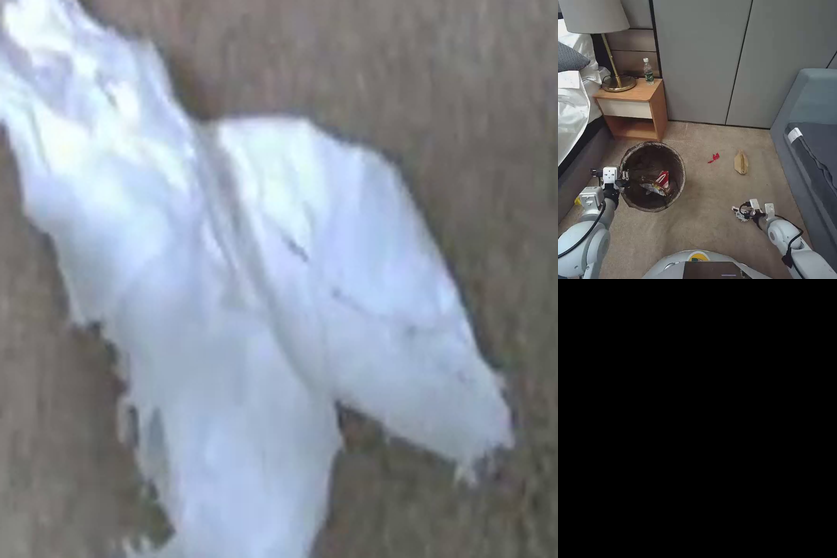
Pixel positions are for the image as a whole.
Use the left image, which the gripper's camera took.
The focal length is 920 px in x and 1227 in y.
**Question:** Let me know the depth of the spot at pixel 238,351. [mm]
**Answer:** 166 millimeters

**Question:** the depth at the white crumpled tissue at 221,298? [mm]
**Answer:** 165 millimeters

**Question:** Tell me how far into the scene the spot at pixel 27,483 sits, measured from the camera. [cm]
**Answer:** 17.5 centimeters

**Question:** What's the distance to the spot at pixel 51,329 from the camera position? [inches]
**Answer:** 7.0 inches

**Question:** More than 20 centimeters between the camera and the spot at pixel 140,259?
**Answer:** no

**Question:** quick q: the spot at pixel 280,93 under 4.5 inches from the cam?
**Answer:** no

